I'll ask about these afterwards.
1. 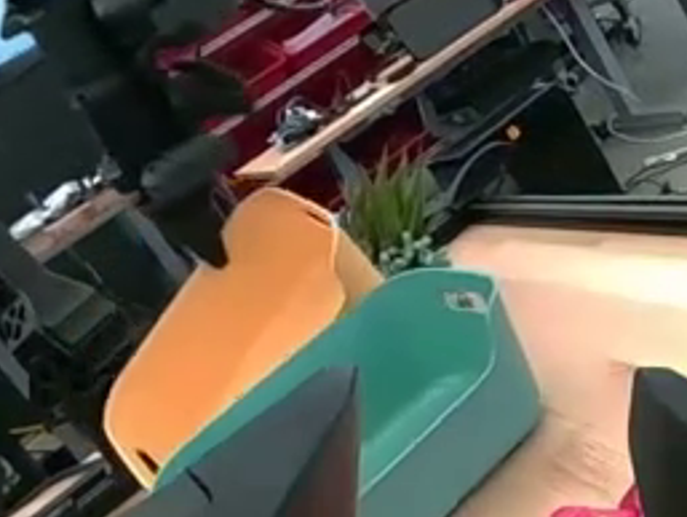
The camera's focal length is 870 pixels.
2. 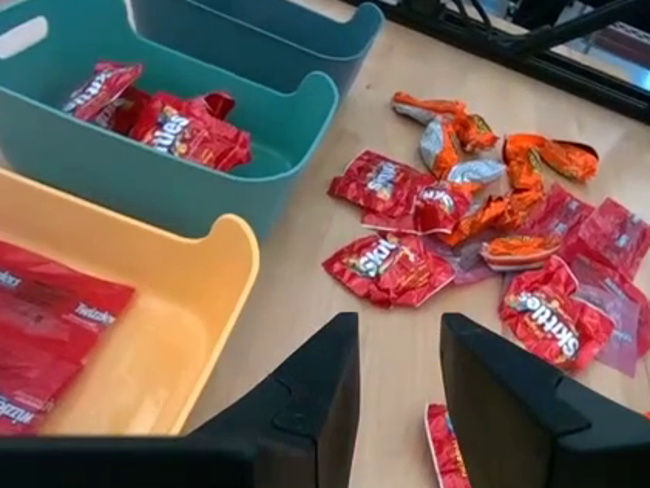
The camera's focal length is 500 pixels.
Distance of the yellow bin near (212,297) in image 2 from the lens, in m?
0.272 meters
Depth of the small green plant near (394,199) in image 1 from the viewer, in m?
0.693 meters
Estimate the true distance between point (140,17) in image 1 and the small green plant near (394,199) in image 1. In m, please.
0.248 meters
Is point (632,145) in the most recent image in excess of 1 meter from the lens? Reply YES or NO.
NO
